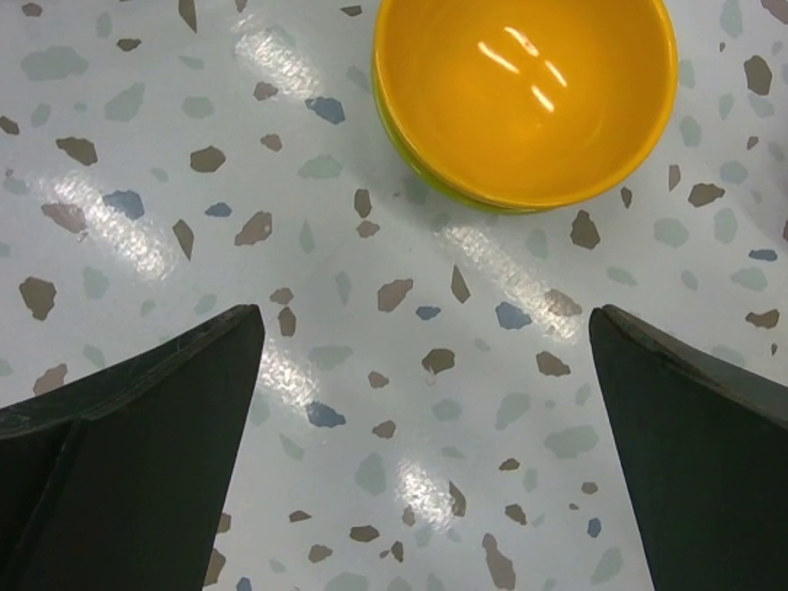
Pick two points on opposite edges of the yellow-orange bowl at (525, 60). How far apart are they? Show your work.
Real size ≈ 10.9 cm
Opposite edges: (374, 60), (676, 60)
Size in pixels = 676 - 374 = 302 px
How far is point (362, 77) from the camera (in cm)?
27.5
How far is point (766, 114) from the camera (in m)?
0.30
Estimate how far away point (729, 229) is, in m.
0.30
